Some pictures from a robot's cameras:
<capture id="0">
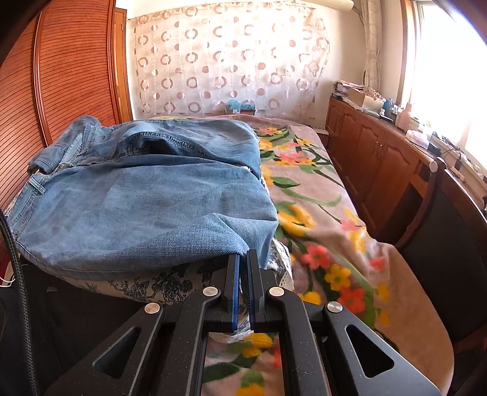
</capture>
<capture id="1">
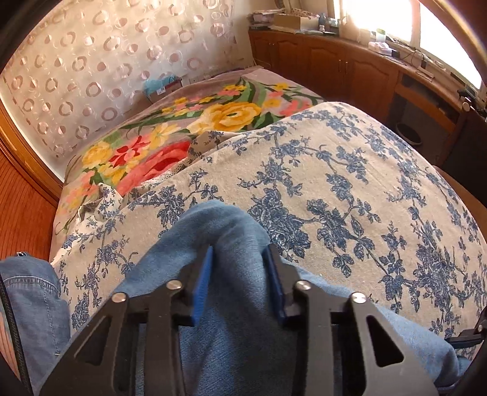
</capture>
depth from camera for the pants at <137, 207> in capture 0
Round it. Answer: 18 cm
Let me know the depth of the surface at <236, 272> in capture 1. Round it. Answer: 9 cm
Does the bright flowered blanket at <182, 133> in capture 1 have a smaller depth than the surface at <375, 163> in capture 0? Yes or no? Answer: yes
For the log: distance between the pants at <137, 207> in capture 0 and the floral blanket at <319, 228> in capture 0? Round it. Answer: 45 cm
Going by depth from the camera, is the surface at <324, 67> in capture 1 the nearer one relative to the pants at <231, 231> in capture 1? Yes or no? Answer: no
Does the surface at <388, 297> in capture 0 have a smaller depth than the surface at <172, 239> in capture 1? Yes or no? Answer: no
